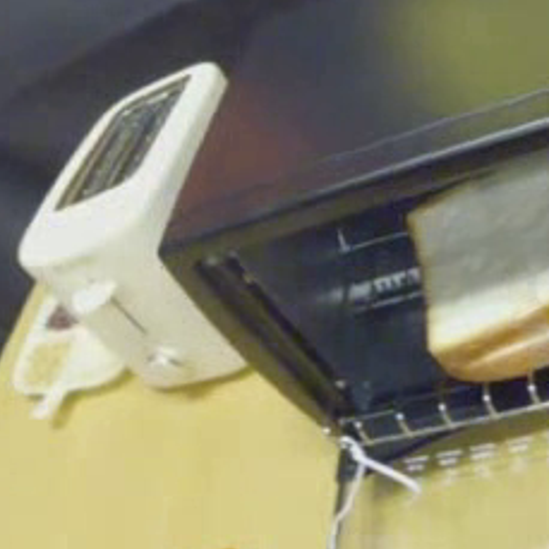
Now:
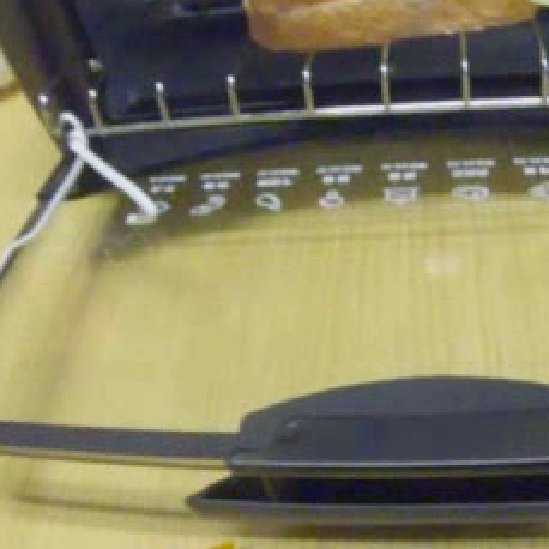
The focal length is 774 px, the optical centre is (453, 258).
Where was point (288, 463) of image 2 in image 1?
out of view
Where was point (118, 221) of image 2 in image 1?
[394, 490]
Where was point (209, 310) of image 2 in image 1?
[471, 526]
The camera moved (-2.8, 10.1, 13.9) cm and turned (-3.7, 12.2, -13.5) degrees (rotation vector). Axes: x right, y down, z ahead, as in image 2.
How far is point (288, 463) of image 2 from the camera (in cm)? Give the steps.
In image 1: out of view, so can't triangulate
Depth ≈ 15.0 cm
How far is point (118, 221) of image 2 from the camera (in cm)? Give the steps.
In image 1: (394, 490)
Lens distortion: too large to triangulate
Depth ≈ 25.2 cm
